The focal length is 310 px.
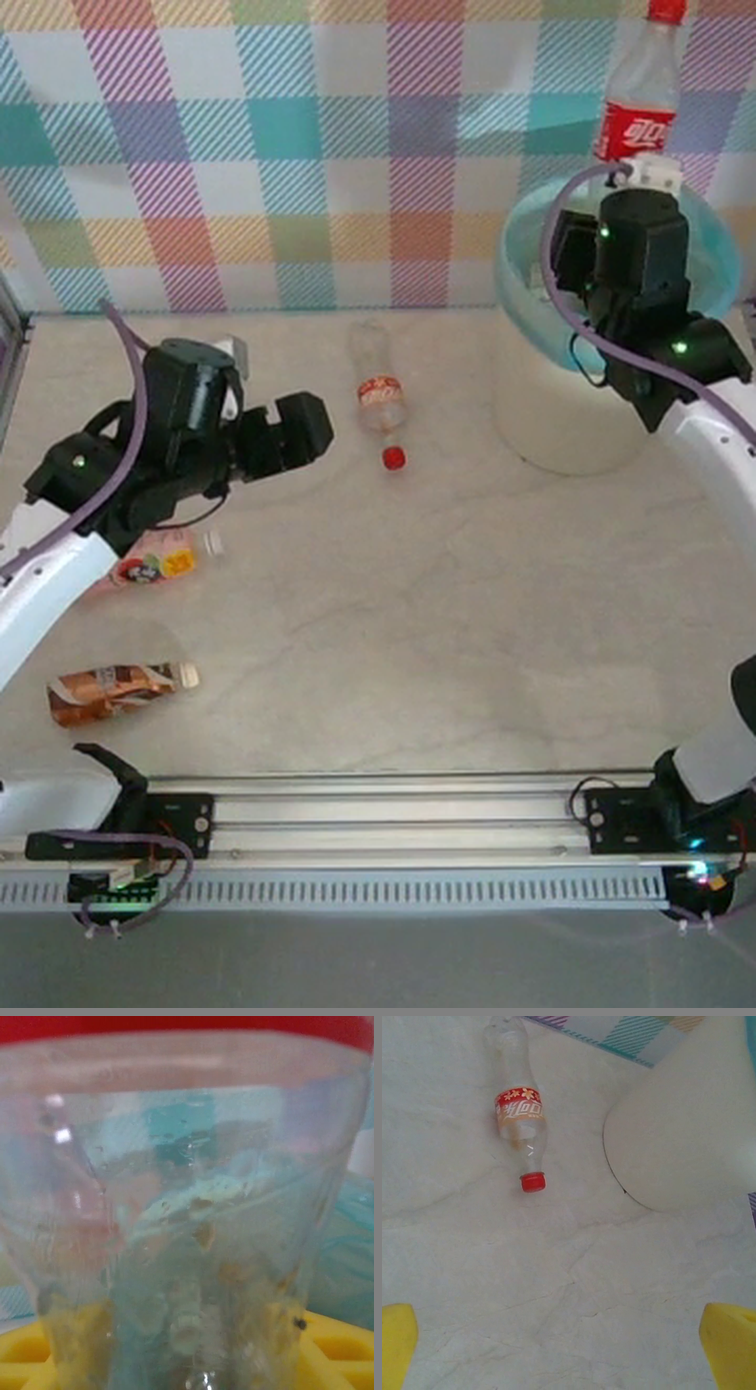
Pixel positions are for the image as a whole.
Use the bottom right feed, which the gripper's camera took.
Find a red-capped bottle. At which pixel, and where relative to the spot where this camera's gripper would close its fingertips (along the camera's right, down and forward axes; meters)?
[520,1113], offset (-0.057, -0.146, 0.283)

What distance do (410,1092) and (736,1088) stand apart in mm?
370

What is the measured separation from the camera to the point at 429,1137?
368mm

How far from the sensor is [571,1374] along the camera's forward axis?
38.2cm

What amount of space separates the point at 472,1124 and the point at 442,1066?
0.09 m

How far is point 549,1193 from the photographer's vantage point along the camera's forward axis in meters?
0.43

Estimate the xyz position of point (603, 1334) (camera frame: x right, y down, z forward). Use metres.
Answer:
(0.046, 0.180, 0.420)

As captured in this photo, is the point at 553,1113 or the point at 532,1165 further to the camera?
the point at 553,1113

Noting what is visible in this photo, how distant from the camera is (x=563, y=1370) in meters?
0.38

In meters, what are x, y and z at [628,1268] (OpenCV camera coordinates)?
(0.090, 0.101, 0.472)

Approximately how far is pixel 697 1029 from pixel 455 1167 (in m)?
0.34

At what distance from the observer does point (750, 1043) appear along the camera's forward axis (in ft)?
0.96

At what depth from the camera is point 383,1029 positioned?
37.3cm

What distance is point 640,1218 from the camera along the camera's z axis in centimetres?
51.3

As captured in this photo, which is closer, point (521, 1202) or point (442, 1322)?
point (442, 1322)

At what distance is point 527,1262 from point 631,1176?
0.692ft

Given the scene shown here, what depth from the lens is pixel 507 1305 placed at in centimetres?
36.4

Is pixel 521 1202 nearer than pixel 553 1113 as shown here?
Yes
